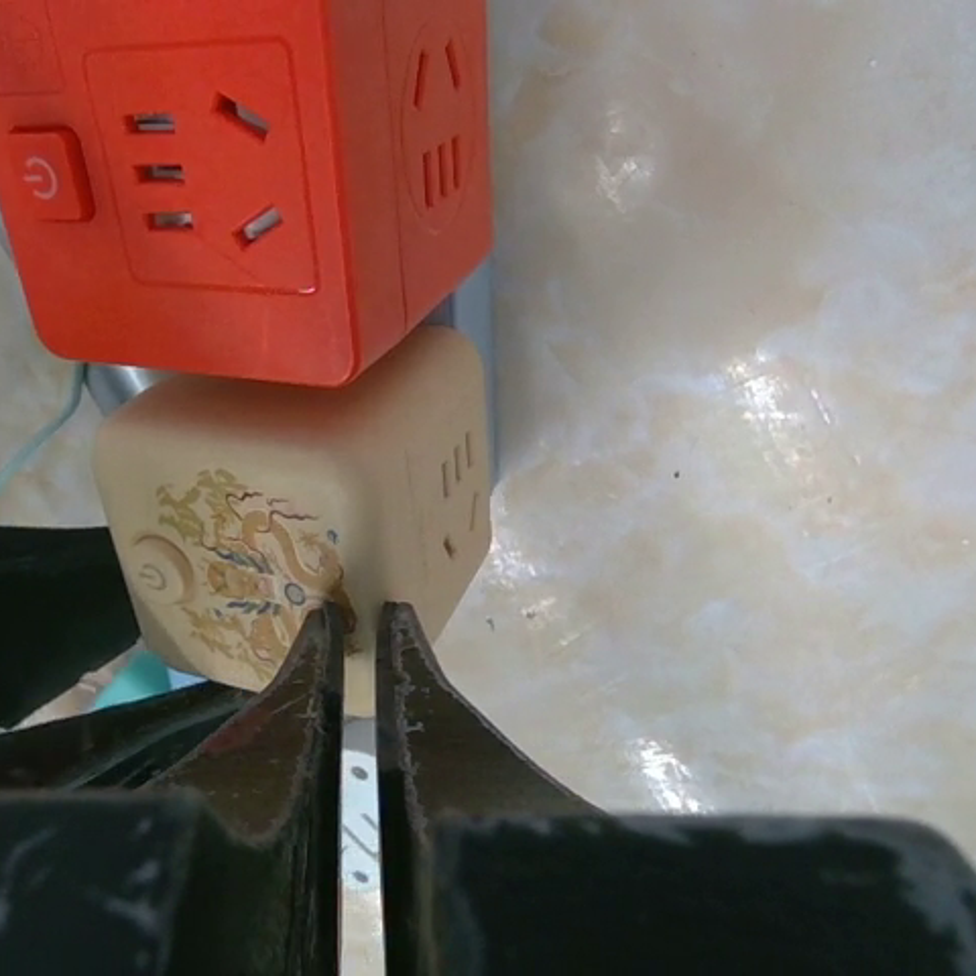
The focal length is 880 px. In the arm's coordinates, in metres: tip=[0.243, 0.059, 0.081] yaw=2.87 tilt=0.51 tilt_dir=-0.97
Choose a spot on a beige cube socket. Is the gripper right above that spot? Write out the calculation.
Beige cube socket: pixel (295, 497)
Where the gripper would land: (505, 416)
Error right in the image ≈ -0.010 m
Error up in the image ≈ 0.022 m, ignoring height (the point only appears below the landing spot because of the viewpoint)
Image right, in the arm's axes = (cos(yaw), sin(yaw)) = (cos(2.87), sin(2.87)) = (-0.963, 0.268)
Image up, in the arm's axes = (-sin(yaw), cos(yaw)) = (-0.268, -0.963)
Move = error right × image right + error up × image up = -0.010 × (-0.963, 0.268) + 0.022 × (-0.268, -0.963) = (0.004, -0.024) m
Goal = tip + move = (0.243, 0.059) + (0.004, -0.024) = (0.247, 0.035) m
Distance to move = √(0.004² + (-0.024)²) = 0.024 m
Lined up (within 0.02 m)? 0.024 ≥ 0.02, so no
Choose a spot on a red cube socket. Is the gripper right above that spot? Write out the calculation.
Red cube socket: pixel (234, 147)
Where the gripper would land: (505, 416)
Error right in the image ≈ -0.017 m
Error up in the image ≈ 0.074 m
Image right, in the arm's axes = (cos(yaw), sin(yaw)) = (cos(2.87), sin(2.87)) = (-0.963, 0.268)
Image up, in the arm's axes = (-sin(yaw), cos(yaw)) = (-0.268, -0.963)
Move = error right × image right + error up × image up = -0.017 × (-0.963, 0.268) + 0.074 × (-0.268, -0.963) = (-0.003, -0.076) m
Goal = tip + move = (0.243, 0.059) + (-0.003, -0.076) = (0.240, -0.017) m
Distance to move = √((-0.003)² + (-0.076)²) = 0.076 m
Lined up (within 0.02 m)? 0.076 ≥ 0.02, so no
